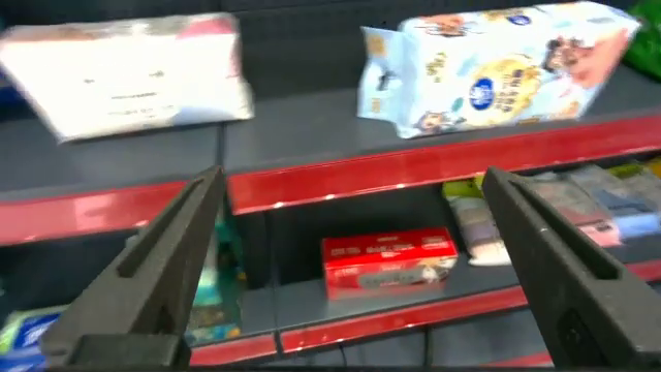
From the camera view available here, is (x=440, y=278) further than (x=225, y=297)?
Yes

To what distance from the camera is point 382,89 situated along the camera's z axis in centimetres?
36.3

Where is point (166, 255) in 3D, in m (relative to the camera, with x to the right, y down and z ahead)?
(-0.043, 0.017, 0.089)

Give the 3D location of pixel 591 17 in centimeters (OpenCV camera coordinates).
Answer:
(24.7, -16.6, 32.4)

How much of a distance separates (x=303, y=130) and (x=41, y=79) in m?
0.246

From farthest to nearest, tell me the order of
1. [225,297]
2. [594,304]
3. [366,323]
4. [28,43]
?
1. [366,323]
2. [225,297]
3. [28,43]
4. [594,304]

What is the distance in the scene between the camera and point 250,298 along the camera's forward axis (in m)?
0.658

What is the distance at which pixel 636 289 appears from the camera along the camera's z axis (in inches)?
3.05

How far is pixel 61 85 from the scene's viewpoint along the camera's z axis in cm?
31.7

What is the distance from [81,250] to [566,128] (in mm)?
866

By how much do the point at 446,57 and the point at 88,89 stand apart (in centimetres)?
33.4

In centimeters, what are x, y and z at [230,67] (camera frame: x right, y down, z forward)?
(-10.0, -12.4, 34.2)

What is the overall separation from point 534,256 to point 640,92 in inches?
18.74

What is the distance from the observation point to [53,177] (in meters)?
0.319

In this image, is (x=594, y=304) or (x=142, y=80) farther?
(x=142, y=80)

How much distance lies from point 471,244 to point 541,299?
0.687 m

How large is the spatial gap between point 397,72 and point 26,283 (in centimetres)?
79.3

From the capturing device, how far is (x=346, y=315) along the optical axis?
0.633m

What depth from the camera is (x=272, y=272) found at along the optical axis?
693 millimetres

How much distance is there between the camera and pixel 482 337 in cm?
105.1

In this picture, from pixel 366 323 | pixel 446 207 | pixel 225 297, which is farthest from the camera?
pixel 446 207

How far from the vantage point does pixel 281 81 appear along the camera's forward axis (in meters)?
0.456

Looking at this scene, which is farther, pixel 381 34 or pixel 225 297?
pixel 225 297
